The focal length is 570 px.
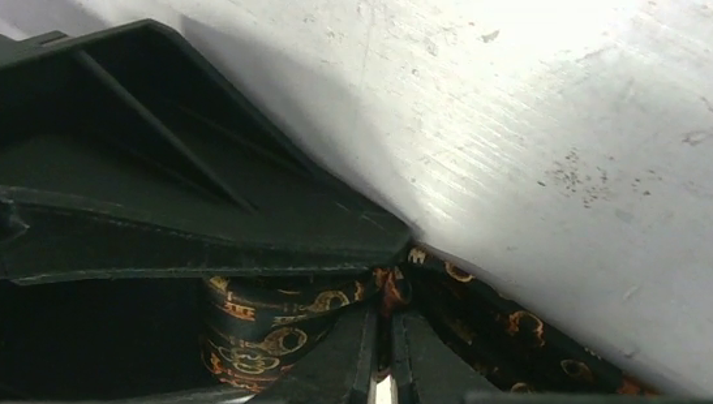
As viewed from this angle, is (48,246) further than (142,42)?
No

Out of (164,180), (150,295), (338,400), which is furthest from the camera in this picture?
(150,295)

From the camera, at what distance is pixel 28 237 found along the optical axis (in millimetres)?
97

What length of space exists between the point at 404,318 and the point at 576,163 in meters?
0.05

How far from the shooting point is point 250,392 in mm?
141

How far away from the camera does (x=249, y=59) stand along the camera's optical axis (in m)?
0.14

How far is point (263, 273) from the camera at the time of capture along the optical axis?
0.12 m

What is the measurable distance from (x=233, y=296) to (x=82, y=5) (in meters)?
0.10

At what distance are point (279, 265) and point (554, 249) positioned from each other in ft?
0.19

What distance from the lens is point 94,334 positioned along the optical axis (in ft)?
0.47

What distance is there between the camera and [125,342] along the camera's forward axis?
0.14 metres

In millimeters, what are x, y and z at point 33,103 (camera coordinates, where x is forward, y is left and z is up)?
(116, 63, 19)

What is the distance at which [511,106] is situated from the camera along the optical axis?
10.1cm

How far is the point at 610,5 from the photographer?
82 millimetres

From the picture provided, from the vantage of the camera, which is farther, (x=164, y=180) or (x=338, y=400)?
(x=164, y=180)

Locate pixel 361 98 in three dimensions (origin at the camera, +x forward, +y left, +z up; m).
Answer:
(0.122, -0.001, 0.022)

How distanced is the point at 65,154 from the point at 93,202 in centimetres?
2.4

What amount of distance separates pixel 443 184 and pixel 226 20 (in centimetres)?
6.2

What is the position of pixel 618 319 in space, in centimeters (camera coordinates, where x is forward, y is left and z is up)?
(11.1, -5.4, -2.4)

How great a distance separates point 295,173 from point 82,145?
0.148 ft

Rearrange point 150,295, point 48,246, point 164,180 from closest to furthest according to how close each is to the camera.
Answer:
point 48,246 → point 164,180 → point 150,295

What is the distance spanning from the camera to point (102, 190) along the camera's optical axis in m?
0.11

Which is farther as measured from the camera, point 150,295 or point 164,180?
point 150,295
